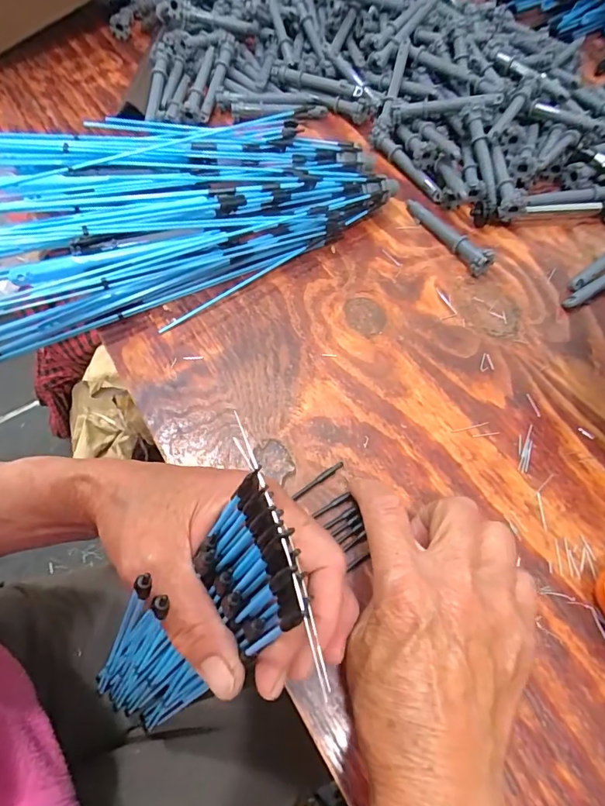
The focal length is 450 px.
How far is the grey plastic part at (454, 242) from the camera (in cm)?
37.2
